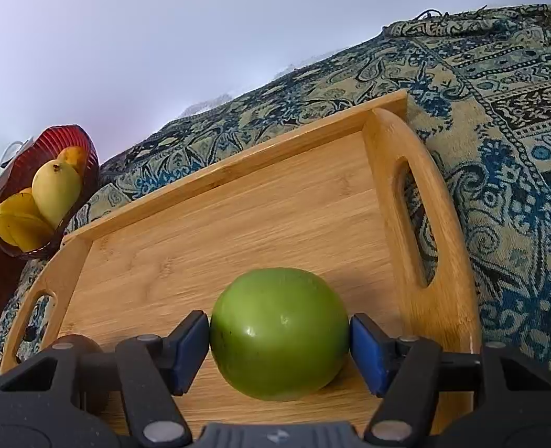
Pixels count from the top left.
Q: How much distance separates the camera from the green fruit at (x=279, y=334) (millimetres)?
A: 123 mm
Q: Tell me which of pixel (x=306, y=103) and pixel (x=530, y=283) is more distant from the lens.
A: pixel (x=306, y=103)
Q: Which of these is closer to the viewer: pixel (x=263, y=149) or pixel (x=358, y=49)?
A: pixel (x=263, y=149)
